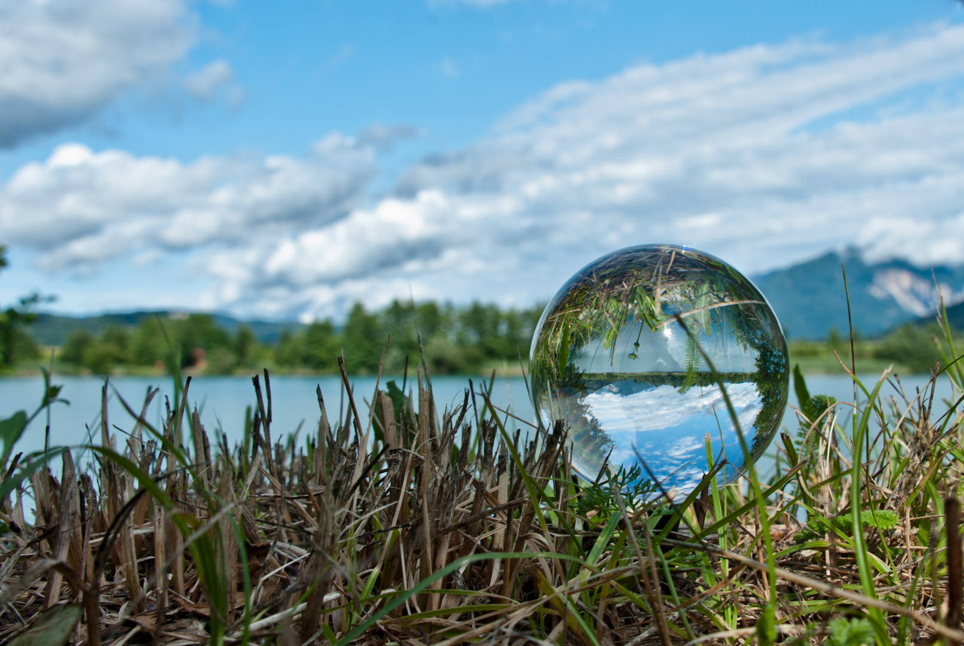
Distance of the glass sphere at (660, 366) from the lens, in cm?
21.6 centimetres

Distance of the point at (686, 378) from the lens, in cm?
21.6 centimetres

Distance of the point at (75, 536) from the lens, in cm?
20.9 centimetres

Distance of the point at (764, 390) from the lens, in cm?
21.8 centimetres

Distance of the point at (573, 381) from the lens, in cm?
21.8 centimetres

